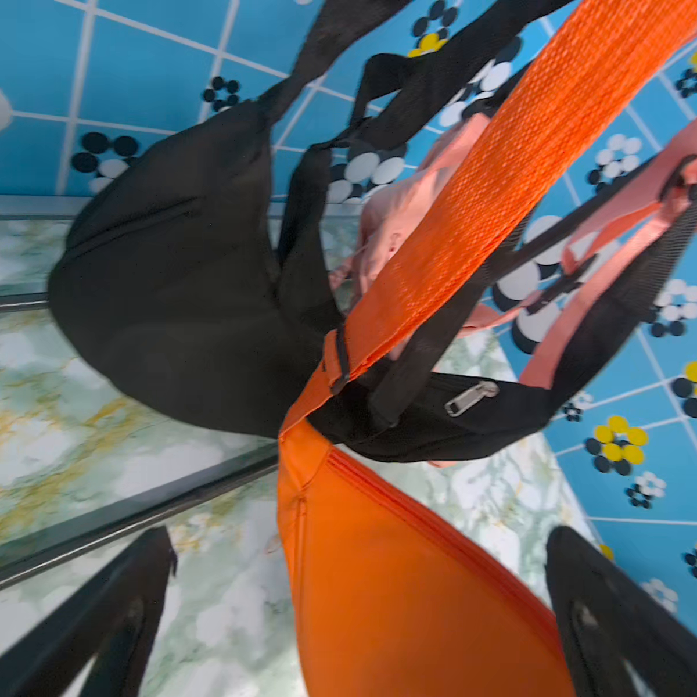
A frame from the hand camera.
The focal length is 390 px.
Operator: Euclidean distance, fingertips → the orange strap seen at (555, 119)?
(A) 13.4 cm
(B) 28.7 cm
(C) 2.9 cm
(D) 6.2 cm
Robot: A
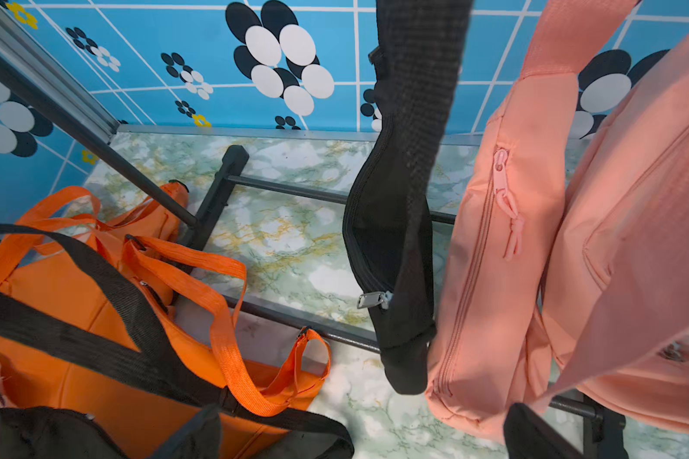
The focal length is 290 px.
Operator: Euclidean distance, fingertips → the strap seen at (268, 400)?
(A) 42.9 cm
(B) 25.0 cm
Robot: B
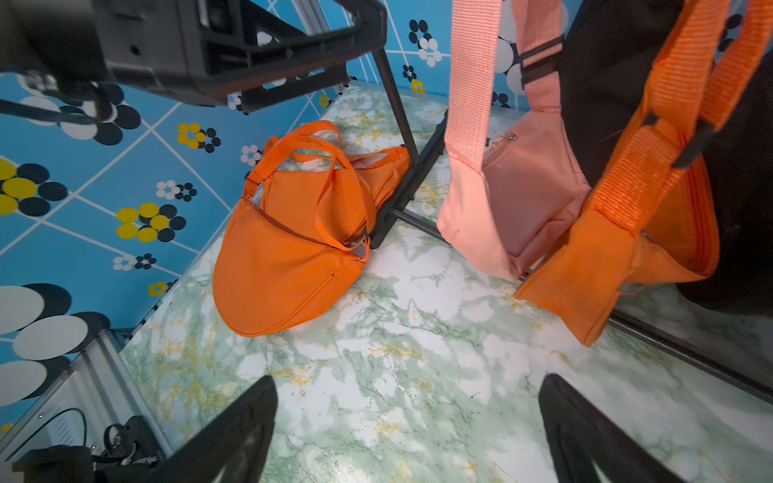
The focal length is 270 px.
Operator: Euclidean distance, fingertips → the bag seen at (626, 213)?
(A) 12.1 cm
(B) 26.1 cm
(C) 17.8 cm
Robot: C
